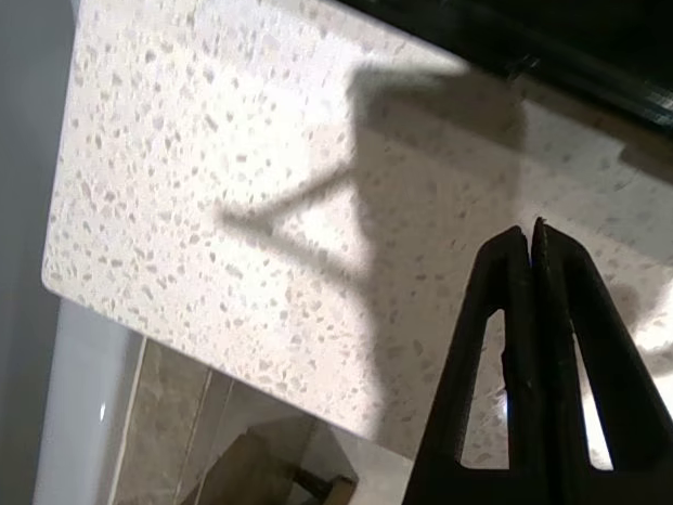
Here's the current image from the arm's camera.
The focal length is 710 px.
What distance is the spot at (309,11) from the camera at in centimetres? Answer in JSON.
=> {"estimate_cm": 22.8}
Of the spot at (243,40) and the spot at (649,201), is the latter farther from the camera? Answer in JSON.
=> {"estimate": false}
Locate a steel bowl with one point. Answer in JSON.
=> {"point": null}
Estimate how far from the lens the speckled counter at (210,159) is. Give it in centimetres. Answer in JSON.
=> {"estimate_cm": 25.9}
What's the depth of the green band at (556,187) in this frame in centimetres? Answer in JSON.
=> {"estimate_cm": null}
